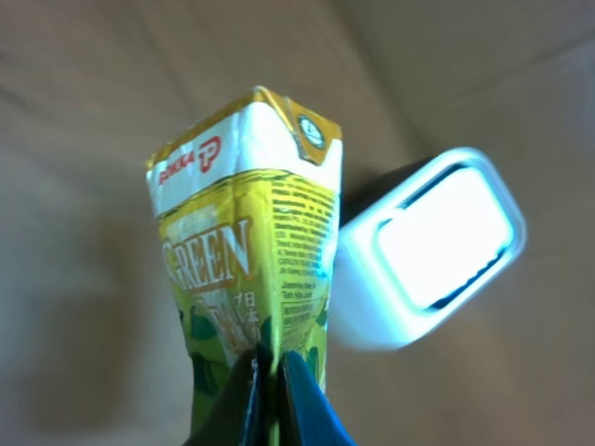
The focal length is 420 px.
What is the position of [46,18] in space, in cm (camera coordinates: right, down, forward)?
(-14.6, -11.9, 23.1)

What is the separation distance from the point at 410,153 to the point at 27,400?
1.079 ft

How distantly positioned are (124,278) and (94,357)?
0.045 m

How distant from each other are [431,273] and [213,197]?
7.77 inches

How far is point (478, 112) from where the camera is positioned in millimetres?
329

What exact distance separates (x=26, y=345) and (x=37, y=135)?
11.2cm

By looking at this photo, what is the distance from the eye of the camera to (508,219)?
0.279 metres

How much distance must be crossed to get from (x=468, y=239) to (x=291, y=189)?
0.207m

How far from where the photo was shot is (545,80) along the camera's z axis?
28.7 cm

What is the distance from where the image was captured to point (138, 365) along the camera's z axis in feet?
0.754

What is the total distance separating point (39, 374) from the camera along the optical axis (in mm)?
204

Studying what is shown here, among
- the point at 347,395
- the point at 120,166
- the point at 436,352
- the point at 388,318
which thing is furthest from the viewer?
the point at 436,352

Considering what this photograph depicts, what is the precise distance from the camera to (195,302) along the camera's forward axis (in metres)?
0.110

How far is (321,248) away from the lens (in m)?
0.105

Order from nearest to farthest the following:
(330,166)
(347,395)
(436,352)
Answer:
1. (330,166)
2. (347,395)
3. (436,352)

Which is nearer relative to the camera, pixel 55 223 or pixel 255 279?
pixel 255 279

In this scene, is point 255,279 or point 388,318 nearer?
point 255,279

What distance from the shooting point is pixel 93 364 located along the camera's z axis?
21.7 cm

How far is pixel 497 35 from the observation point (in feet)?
0.957

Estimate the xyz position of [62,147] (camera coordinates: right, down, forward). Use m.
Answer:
(-0.133, -0.043, 0.226)

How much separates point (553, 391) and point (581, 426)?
42mm

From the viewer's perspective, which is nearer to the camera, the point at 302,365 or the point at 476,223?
the point at 302,365

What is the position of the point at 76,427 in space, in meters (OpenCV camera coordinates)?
(-0.115, 0.107, 0.209)
